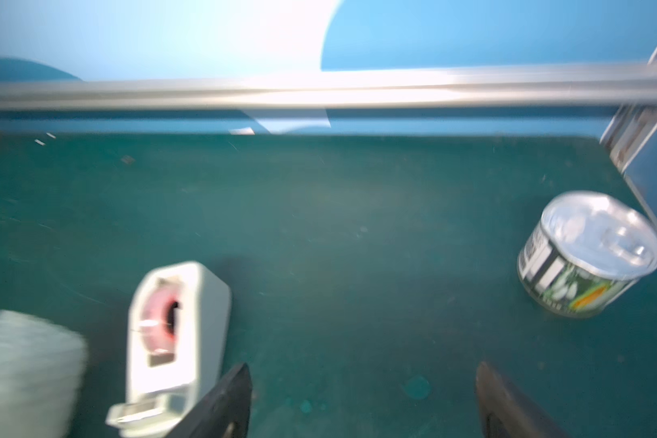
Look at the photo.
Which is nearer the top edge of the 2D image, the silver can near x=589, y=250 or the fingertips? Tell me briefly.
The silver can near x=589, y=250 is nearer the top of the 2D image than the fingertips.
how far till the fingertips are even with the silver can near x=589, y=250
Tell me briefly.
Around 11.6 cm to go.
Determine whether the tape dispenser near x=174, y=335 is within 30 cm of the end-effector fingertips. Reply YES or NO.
YES
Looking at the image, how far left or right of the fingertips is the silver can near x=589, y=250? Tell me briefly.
Looks like 17.5 cm right.
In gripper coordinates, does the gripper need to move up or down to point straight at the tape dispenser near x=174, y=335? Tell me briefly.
Move the gripper down.
